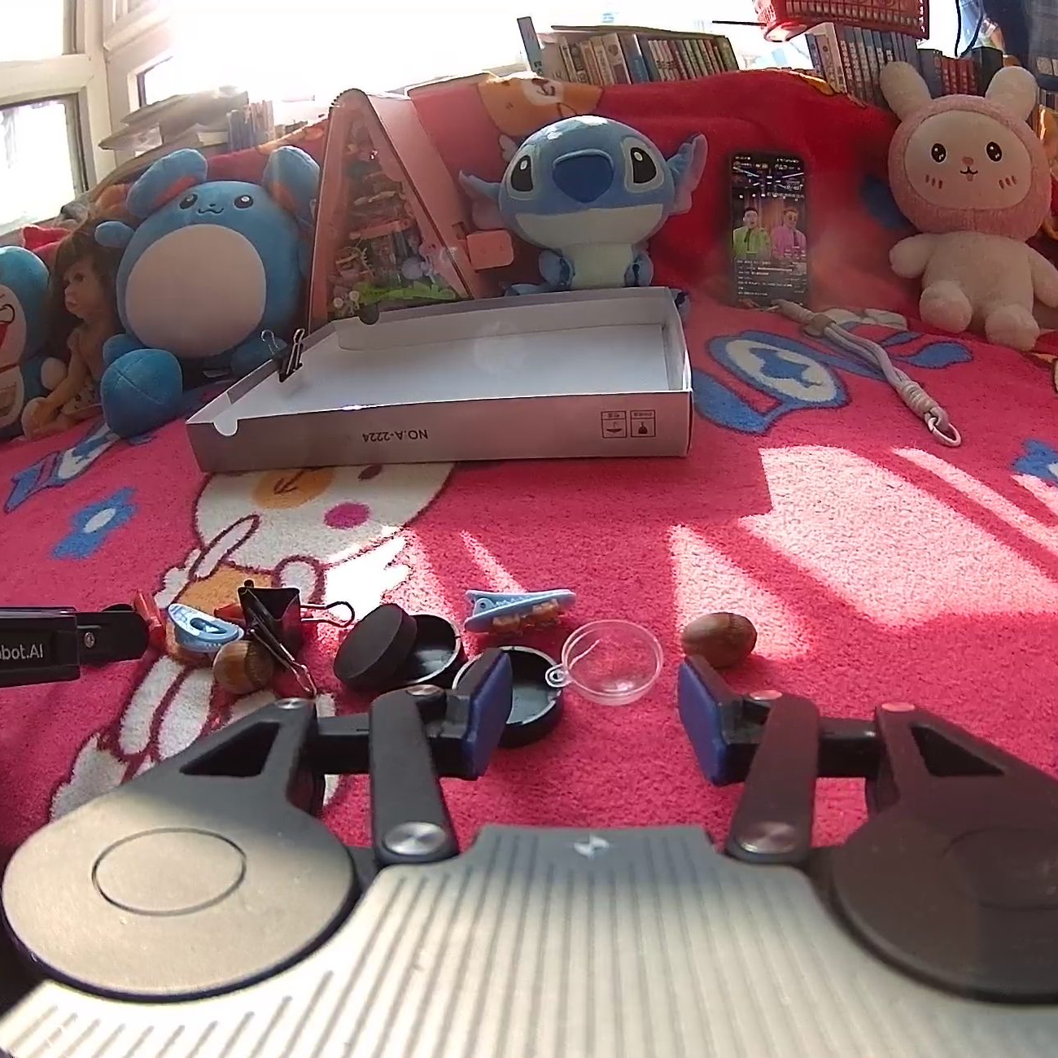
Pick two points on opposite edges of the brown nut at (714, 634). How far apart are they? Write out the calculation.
True size ≈ 2.2 cm
Opposite edges: (690, 621), (749, 654)
Size in the image = √((749 − 690)² + (654 − 621)²) = 68 px
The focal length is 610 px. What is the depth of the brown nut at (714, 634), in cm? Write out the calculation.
Depth = focal length × true size ÷ size in the image = 610 × 2.2 ÷ 68 = 19.7 cm
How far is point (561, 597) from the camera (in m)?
0.20
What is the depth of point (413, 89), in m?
0.51
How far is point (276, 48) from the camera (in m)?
0.61
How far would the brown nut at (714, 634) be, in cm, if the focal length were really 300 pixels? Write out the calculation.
Depth = focal length × true size ÷ size in the image = 300 × 2.2 ÷ 68 = 9.7 cm
